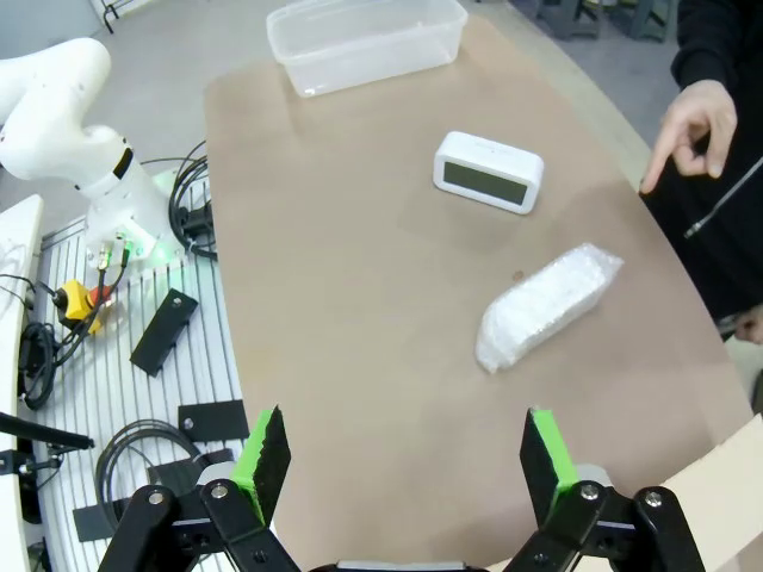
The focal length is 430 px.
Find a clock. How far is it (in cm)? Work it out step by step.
Location: (481, 169)
Edges: (435, 155), (539, 187)
Apparent size = √((539 - 435)² + (187 - 155)²) = 109 px
Real size ≈ 13.4 cm
Depth = focal length · real size / apparent size = 430 · 13.4 / 109 = 52.9 cm
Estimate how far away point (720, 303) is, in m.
0.585
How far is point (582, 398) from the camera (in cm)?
44.0
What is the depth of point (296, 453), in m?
0.444
